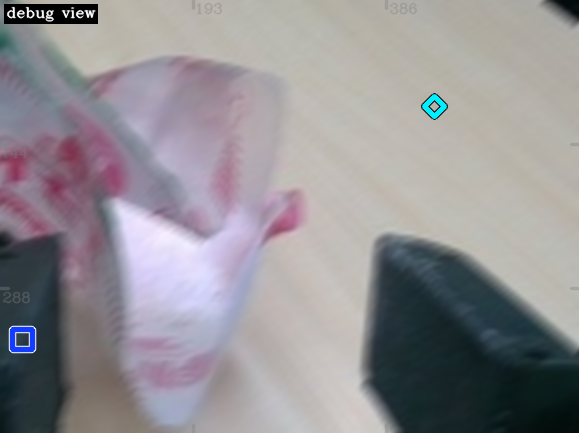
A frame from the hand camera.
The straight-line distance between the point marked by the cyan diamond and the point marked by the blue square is 41.3 cm.
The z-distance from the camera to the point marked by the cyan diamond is 46.1 cm.
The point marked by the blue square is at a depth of 7.1 cm.
